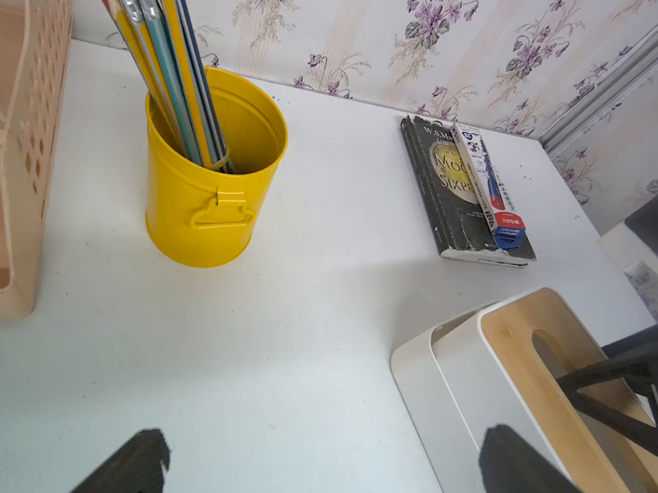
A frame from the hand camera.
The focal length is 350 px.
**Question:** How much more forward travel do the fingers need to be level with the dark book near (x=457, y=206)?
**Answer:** 37.2 centimetres more.

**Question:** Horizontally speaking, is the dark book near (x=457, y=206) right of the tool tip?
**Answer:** yes

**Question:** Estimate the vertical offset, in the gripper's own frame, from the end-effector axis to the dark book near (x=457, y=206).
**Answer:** It's 8.0 centimetres down.

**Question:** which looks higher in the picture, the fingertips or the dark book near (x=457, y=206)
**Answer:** In the picture, the dark book near (x=457, y=206) appears higher than the fingertips.

